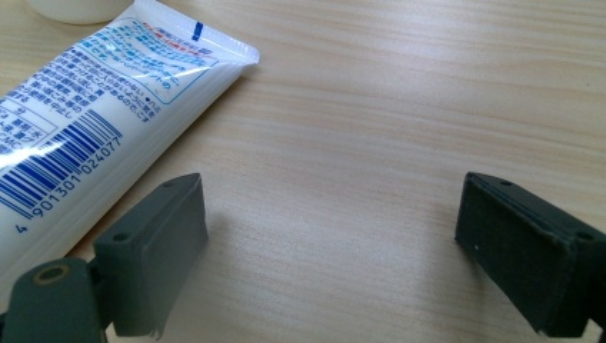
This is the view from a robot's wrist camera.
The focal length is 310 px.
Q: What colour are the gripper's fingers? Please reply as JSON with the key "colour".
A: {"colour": "black"}
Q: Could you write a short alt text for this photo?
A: Two dark gripper jaws stand open over a pale wood-grain surface with a printed tube beside them.
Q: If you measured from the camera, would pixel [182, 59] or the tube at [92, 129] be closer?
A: The tube at [92, 129], it seems.
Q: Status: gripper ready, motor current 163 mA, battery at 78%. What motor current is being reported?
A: 163 mA
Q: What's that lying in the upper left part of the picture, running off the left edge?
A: a white plastic tube with blue print
